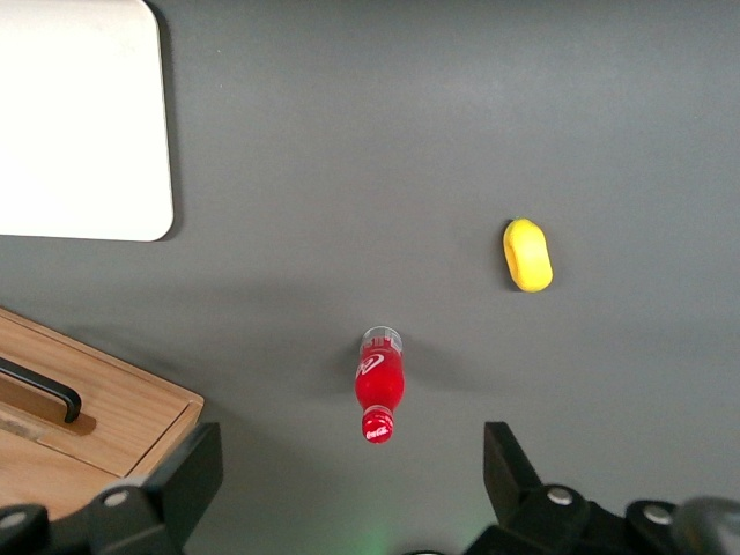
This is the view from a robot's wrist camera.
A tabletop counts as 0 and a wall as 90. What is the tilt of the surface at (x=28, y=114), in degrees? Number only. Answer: 0
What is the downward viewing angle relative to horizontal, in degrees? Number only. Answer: 75
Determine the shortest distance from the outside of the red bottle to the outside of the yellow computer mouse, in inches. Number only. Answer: 6
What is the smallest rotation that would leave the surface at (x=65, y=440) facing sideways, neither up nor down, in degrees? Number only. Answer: 2
